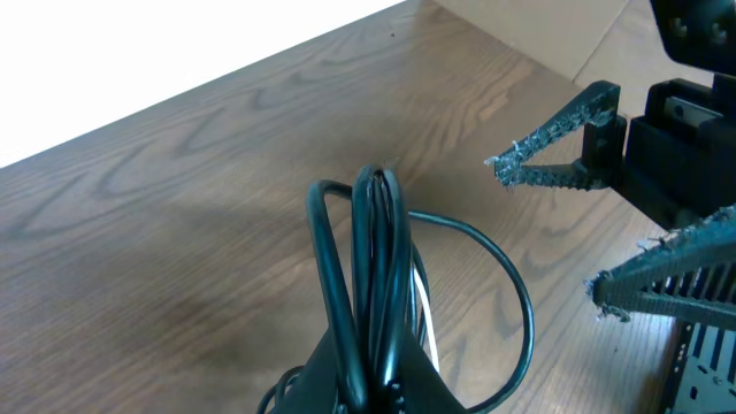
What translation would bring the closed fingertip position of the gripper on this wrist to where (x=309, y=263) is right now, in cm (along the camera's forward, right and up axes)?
(34.7, -7.1, -3.3)

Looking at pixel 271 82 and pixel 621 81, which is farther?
pixel 621 81

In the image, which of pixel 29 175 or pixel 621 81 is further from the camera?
pixel 621 81

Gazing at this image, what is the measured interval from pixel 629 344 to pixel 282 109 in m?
0.574

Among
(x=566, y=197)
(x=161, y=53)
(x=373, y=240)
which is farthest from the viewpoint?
(x=566, y=197)

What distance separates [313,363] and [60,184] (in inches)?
20.71

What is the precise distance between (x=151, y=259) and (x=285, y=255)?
0.147 meters

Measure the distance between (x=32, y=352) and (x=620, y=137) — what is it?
510 mm

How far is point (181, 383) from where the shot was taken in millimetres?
349

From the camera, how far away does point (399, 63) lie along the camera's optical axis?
711 mm

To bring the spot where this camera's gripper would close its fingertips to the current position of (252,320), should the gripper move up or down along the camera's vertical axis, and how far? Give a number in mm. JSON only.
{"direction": "down", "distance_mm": 86}

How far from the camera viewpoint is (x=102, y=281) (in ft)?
1.281

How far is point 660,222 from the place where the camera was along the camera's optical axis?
202mm

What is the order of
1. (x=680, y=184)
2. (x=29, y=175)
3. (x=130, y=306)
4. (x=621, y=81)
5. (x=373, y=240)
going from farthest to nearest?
1. (x=621, y=81)
2. (x=29, y=175)
3. (x=130, y=306)
4. (x=680, y=184)
5. (x=373, y=240)

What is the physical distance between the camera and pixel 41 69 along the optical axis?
41.7 centimetres

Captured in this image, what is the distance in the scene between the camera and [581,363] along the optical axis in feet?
1.407

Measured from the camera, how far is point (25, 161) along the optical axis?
455 mm

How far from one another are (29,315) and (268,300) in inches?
8.88

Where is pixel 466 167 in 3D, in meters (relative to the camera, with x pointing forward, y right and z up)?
(0.582, 0.149, 0.062)

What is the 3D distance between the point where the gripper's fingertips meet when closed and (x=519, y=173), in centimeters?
16.6

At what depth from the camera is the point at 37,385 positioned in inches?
12.96

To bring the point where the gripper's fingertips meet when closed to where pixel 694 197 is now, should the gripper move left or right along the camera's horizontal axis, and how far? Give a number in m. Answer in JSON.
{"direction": "right", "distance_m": 0.163}

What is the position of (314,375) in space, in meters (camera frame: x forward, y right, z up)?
(0.065, -0.010, -0.030)

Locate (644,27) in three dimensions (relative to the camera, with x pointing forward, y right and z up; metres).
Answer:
(0.651, 0.483, 0.318)

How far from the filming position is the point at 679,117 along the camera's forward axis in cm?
19.0

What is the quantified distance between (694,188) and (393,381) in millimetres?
199
